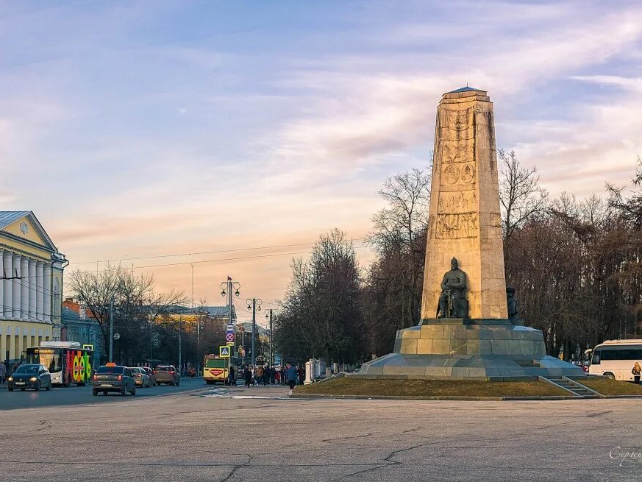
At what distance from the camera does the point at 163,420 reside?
72.2 ft

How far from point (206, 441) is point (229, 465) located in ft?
11.6

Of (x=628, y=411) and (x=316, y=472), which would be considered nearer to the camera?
(x=316, y=472)

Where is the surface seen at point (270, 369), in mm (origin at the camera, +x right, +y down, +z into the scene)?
(-3490, 8984, 72394)

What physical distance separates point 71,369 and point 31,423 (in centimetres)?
4455

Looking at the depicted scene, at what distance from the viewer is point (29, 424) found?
20.7 meters

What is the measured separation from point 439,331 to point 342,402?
21.6 ft

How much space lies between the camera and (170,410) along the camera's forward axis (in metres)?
26.7

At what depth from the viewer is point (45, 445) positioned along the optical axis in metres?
15.7

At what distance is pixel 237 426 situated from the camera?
19.9 meters

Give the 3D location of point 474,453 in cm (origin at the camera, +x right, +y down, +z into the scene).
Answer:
(211, 292, 1423)

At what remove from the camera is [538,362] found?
35.4m

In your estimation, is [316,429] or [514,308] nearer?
[316,429]

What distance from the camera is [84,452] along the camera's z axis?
47.8ft

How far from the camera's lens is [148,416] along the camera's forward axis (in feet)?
78.6

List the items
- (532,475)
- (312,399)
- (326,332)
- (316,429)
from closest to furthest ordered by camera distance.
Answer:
(532,475), (316,429), (312,399), (326,332)

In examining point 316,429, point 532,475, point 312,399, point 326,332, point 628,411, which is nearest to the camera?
point 532,475

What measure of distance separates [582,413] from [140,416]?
10187mm

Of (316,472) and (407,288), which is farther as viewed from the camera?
(407,288)

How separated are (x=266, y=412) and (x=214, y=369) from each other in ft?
140

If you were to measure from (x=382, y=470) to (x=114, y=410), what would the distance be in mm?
15962

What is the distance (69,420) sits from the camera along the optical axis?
2232 centimetres

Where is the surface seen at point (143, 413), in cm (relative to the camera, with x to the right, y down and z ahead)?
(-437, 423, 2550)
